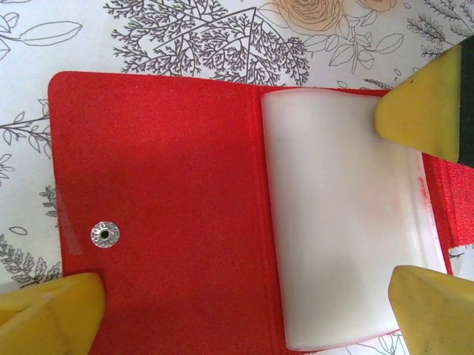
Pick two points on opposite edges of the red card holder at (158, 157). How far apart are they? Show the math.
Physical size ≈ 7.4 cm
Edge pixels: (59, 216), (269, 210)
Size in pixels = sqrt((269 - 59)^2 + (216 - 210)^2) = 210 px
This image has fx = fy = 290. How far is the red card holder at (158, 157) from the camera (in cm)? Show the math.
Distance = focal length * physical size / size in pixels = 290 * 7.4 / 210 = 10.2 cm
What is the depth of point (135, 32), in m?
0.111
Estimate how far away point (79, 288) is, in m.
0.083
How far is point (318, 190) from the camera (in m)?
0.112
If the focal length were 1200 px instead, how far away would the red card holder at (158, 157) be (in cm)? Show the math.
Distance = focal length * physical size / size in pixels = 1200 * 7.4 / 210 = 42.3 cm
